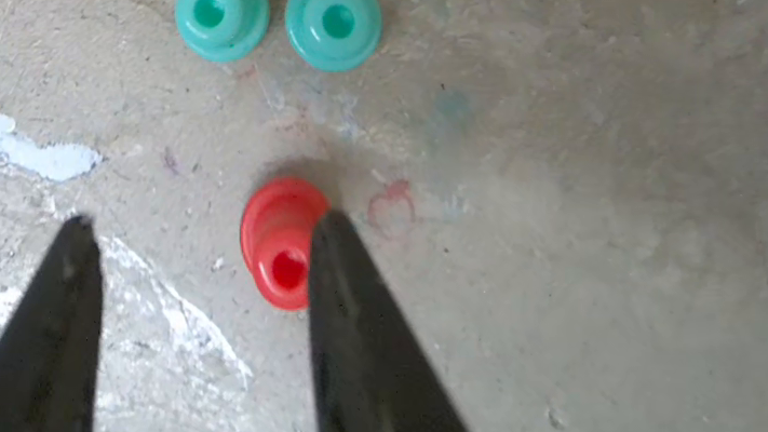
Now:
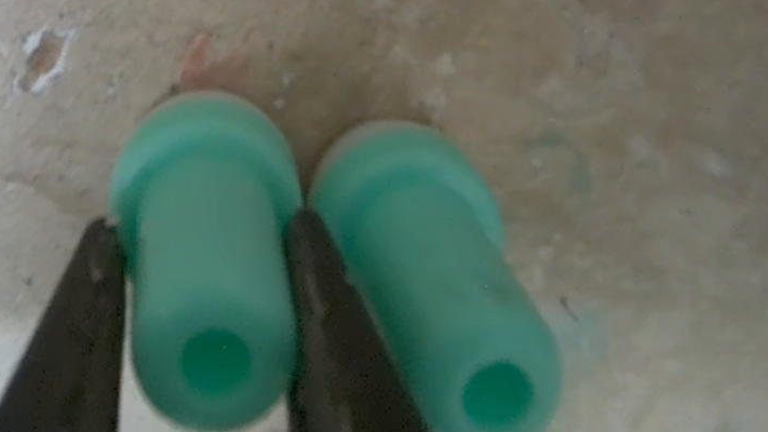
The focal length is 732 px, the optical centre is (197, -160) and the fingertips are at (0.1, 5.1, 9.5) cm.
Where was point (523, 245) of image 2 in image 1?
[413, 50]
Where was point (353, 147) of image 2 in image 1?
out of view
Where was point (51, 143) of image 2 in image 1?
out of view
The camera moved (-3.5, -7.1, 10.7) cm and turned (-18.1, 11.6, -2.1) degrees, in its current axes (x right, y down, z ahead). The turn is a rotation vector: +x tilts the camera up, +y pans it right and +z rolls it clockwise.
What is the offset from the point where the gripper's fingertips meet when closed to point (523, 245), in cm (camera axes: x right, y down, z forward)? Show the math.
Match in image 1: (413, 50)
Lens distortion: small
Corrected for the turn = (413, 50) rotated by (18.1, -11.6, 2.1) degrees = (250, -186)
Parallax in y = -186 - 245 = -431 px
Pixels from centre = -186 - (-160) = -26 px
Depth = (focal length * move down - pixels from centre * move ahead) / parallax = (732 * (-7.1) - (-26) * 10.7) / (-431) = (-5197.2 - (-278.2)) / (-431) = -4919 / (-431) = 11.4 cm
Right of the camera: about 5.1 cm
Down from the camera: about 5.9 cm
Offset = (right, down, depth) - fingertips = (5.1, 5.9, 11.4) - (0.1, 5.1, 9.5) = (5.0, 0.8, 1.9) cm
Between the fingers? no
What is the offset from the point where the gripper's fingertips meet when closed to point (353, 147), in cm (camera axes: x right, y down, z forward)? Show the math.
Match in image 1: out of view, so can't triangulate
Depth by eye: about 10.4 cm
Right of the camera: about 2.2 cm
Down from the camera: about 4.1 cm
Offset = (right, down, depth) - fingertips = (2.2, 4.1, 10.4) - (0.1, 5.1, 9.5) = (2.1, -1.0, 0.9) cm
Between the fingers? maybe
